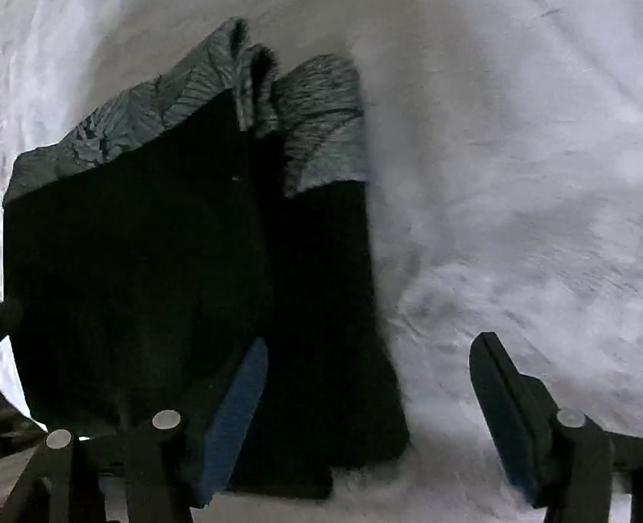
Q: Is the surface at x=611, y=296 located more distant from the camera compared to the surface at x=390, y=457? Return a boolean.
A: false
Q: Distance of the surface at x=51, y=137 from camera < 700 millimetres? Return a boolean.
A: true
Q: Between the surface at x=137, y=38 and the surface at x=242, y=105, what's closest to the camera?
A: The closer one is the surface at x=242, y=105.
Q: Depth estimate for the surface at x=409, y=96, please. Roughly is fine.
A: Estimated at 152 millimetres.
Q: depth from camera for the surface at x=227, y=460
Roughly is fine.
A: About 81 millimetres.
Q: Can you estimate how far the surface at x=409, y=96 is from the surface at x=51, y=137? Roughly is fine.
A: Straight line: 352 millimetres.
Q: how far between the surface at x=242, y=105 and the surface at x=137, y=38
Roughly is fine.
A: It comes to 194 millimetres.
